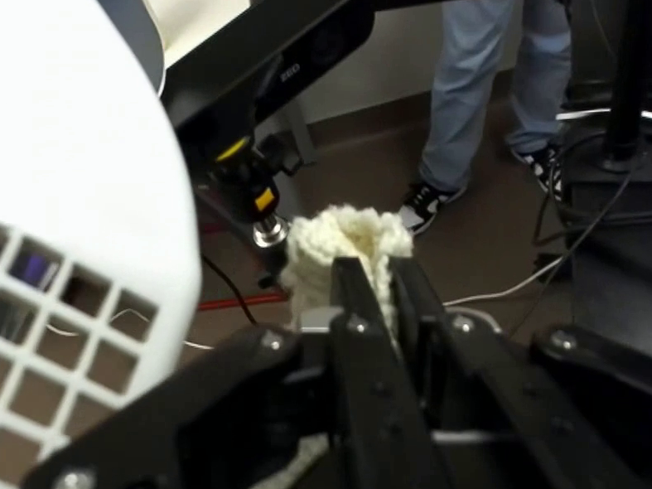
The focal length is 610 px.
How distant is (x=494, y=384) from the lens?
0.103 metres

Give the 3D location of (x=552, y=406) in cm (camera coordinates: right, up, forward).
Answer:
(3.5, -2.5, 9.8)

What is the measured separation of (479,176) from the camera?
80.95 inches

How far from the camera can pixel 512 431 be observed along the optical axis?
0.094 metres

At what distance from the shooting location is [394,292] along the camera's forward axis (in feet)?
0.527

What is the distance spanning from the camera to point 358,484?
0.078 meters

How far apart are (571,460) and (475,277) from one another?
1806 mm

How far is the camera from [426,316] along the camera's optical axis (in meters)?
0.138

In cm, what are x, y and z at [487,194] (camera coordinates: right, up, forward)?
(51.1, 16.2, 200.7)

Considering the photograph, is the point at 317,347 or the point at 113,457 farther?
the point at 317,347

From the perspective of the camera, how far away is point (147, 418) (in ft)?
0.314

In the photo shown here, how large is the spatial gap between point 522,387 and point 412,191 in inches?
74.94

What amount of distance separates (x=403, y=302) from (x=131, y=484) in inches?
3.34

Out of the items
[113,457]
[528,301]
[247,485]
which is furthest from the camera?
[528,301]

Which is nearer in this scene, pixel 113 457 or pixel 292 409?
pixel 113 457

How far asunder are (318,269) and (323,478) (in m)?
0.095

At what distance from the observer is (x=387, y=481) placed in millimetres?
78

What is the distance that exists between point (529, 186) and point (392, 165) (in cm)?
46.3

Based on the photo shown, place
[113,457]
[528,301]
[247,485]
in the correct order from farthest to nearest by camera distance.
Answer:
[528,301], [247,485], [113,457]

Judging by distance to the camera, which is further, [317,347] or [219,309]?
[219,309]

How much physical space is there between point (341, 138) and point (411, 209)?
0.491 metres

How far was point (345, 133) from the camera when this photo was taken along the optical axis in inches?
90.39

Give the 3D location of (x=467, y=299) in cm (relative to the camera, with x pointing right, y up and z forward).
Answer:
(40.3, -15.8, 180.7)
